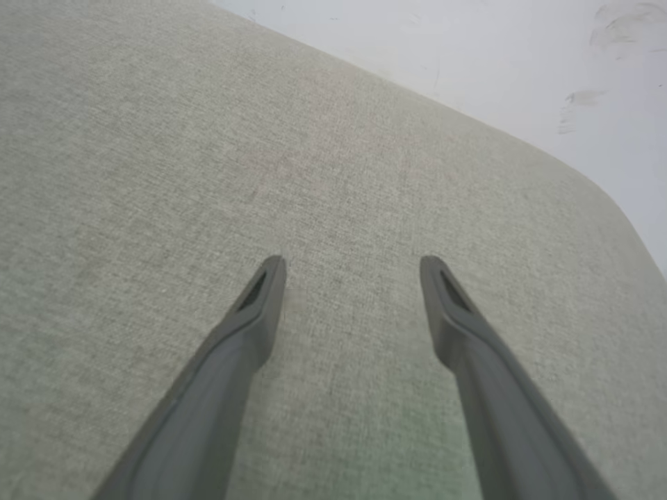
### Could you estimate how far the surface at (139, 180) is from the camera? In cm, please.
12.9

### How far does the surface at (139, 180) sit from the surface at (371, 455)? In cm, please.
12.5

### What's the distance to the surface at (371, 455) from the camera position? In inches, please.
3.9

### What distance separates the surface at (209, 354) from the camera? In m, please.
0.073

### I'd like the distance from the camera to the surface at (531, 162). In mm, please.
276

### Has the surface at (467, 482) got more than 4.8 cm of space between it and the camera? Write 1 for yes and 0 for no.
1

